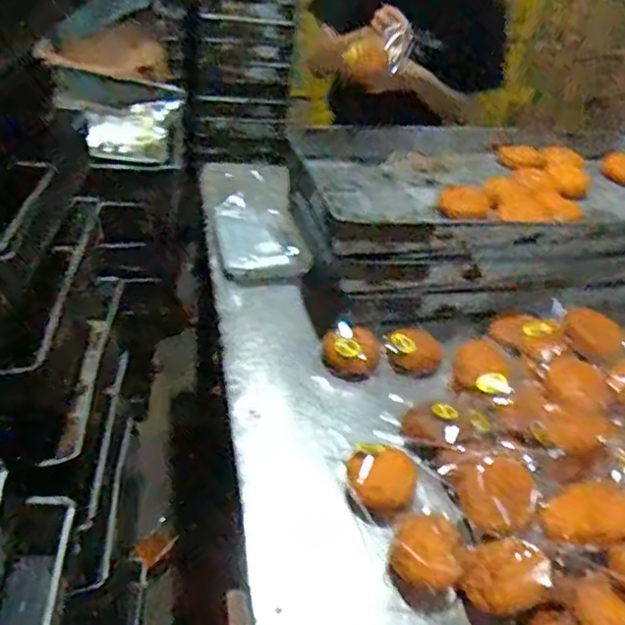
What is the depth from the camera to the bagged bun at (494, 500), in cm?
78.5
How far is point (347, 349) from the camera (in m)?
0.99
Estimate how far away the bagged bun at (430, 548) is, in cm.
75.7
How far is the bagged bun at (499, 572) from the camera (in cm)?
71.7
